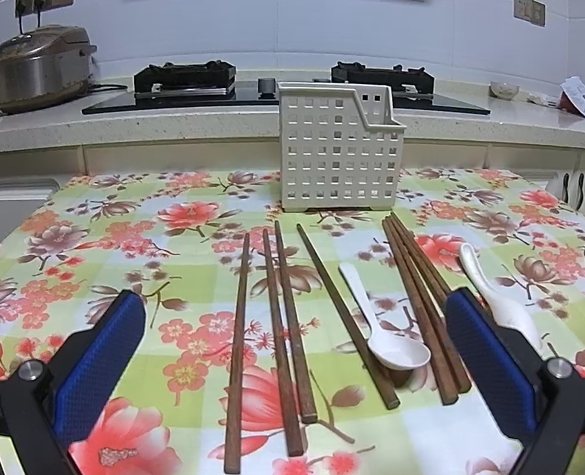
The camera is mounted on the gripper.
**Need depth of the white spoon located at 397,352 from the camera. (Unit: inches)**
8.6in

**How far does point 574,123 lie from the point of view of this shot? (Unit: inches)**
28.2in

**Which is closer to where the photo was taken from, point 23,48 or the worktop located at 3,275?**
the worktop located at 3,275

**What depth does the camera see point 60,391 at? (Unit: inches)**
2.6in

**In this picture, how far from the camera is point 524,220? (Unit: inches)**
16.5in

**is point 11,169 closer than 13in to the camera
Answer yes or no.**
no

